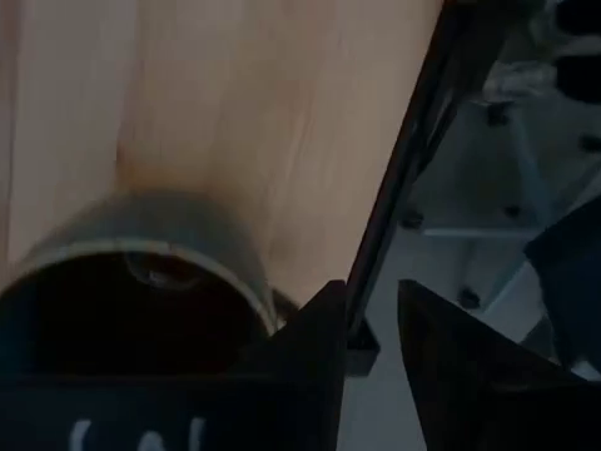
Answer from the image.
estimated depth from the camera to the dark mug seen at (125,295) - 236 mm
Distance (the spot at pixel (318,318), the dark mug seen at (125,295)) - 188 mm
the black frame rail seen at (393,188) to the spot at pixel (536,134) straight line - 1096 mm
